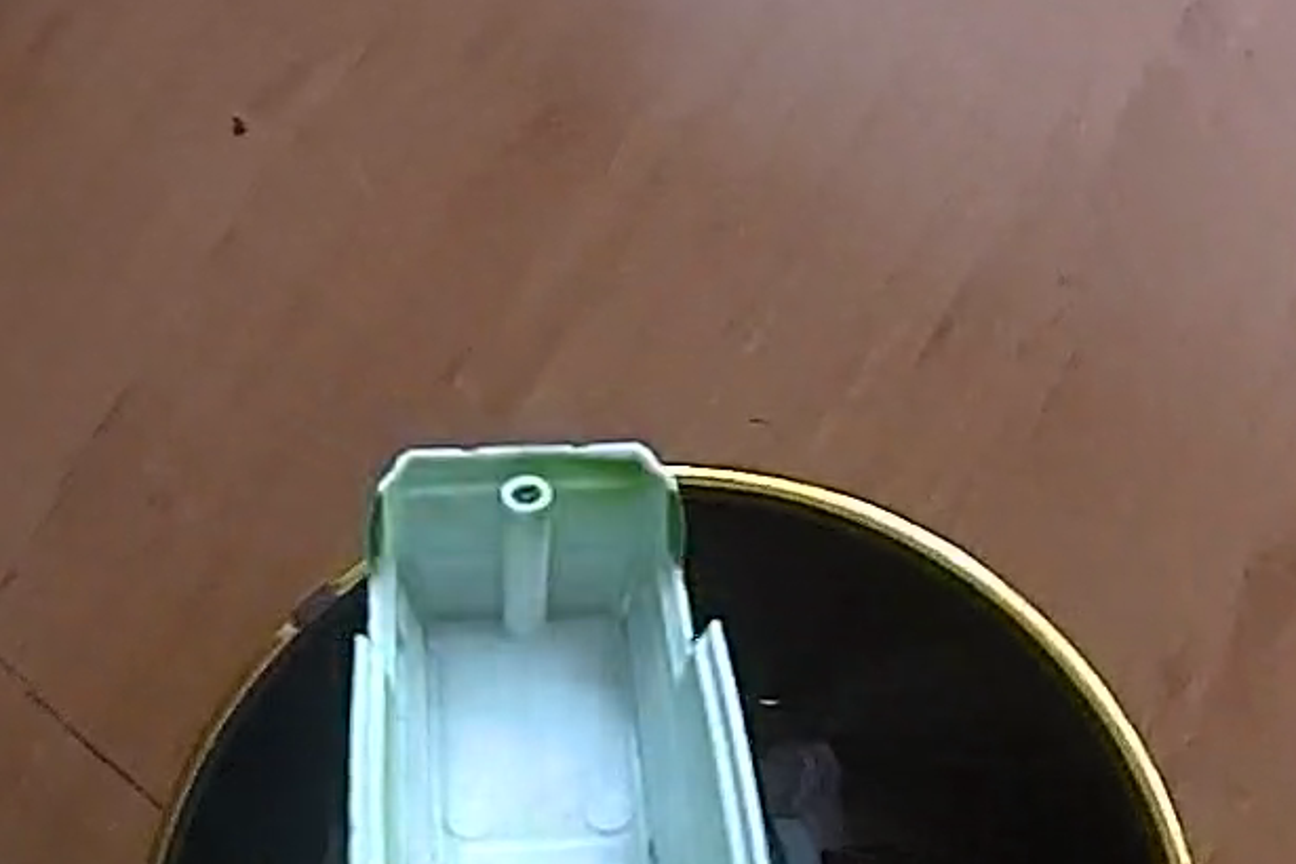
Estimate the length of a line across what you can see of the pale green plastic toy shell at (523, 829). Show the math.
True size ≈ 3.7 cm
Opposite edges: (347, 835), (762, 821)
Size in pixels = √((762 − 347)² + (835 − 821)²) = 415 px
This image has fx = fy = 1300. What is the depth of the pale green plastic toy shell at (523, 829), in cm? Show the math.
Depth = focal length × true size / size in pixels = 1300 × 3.7 / 415 = 11.6 cm
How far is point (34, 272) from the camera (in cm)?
71.3
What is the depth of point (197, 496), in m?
0.634
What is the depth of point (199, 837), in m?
0.297
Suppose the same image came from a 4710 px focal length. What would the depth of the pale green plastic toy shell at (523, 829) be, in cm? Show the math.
Depth = focal length × true size / size in pixels = 4710 × 3.7 / 415 = 42.0 cm
